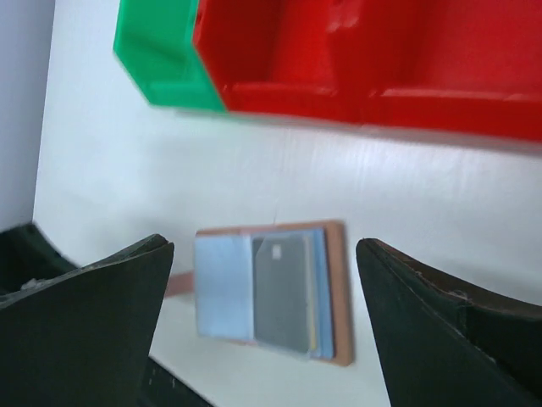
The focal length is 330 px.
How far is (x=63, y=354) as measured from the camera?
7.1 centimetres

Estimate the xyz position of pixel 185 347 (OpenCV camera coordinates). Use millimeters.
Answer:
(-87, 153, 345)

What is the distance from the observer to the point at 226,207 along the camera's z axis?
1.047ft

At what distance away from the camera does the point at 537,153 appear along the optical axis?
0.179 m

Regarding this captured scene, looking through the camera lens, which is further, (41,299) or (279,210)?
(279,210)

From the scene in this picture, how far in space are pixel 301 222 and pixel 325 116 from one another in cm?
8.5

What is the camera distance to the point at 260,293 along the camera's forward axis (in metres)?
0.278

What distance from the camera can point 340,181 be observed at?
0.249 meters

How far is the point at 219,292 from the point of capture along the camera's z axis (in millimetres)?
306

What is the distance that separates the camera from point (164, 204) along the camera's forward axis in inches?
14.92

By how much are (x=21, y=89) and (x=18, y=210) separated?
24.5 centimetres

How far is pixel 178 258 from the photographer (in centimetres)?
36.0

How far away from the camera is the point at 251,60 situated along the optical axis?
0.276 meters

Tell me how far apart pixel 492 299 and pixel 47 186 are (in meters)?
0.691

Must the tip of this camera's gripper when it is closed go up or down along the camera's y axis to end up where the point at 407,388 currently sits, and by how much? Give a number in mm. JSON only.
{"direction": "down", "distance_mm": 36}

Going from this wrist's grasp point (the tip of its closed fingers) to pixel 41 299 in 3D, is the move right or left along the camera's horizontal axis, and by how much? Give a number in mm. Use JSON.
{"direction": "left", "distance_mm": 48}

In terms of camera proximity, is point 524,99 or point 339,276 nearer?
point 524,99

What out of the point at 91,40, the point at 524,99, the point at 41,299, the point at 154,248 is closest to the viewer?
the point at 41,299

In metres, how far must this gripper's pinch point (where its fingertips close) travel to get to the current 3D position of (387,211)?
0.114

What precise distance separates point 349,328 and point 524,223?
12.8 centimetres

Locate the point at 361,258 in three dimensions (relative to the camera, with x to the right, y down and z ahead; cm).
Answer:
(4.0, 2.5, 14.4)

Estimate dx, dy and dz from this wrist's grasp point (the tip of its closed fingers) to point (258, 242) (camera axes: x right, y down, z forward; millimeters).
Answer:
(-6, 17, 134)

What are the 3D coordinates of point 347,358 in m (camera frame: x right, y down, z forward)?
(0.056, 0.111, 0.234)

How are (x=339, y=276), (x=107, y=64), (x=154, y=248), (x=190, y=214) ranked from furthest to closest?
(x=107, y=64), (x=190, y=214), (x=339, y=276), (x=154, y=248)

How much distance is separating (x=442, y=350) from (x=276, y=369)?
0.228 m

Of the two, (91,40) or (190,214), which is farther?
(91,40)

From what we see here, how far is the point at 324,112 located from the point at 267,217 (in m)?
0.105
